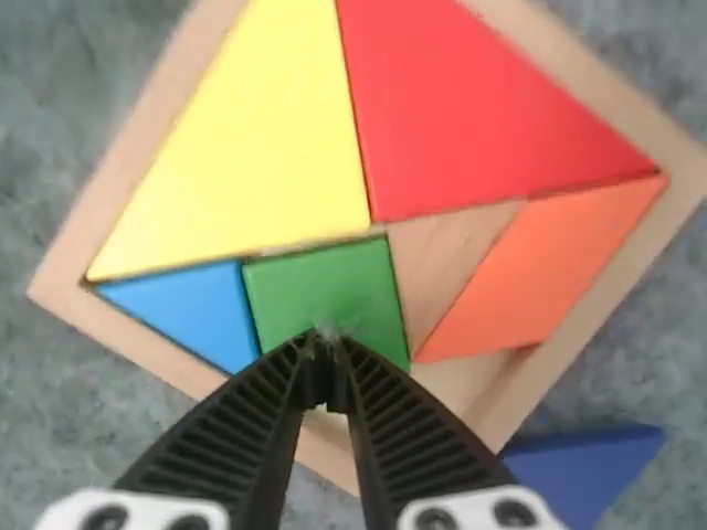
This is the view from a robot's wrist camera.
In this picture, how far from the camera is the orange parallelogram near (541, 266)?
12.2 centimeters
I want to know how far the small light-blue triangle near (182, 310) is from the camera.
12.3 centimeters
For this image, determine the depth of the dark blue wooden triangle near (586, 465).
13.5 centimeters
Estimate the distance from the camera to point (466, 42).
11.2 centimeters
So how far away from us is the square wooden tray near (130, 166) in this picture?
11.7 centimeters
What distance separates point (43, 493) from the square wooden tray near (130, 166)?
9.8 centimeters
distance the large red wooden triangle near (464, 99) and the green wooden square near (326, 292)
5.5 centimeters
How far off is the small light-blue triangle near (182, 310) from the orange parallelogram near (541, 266)?
8.8 centimeters
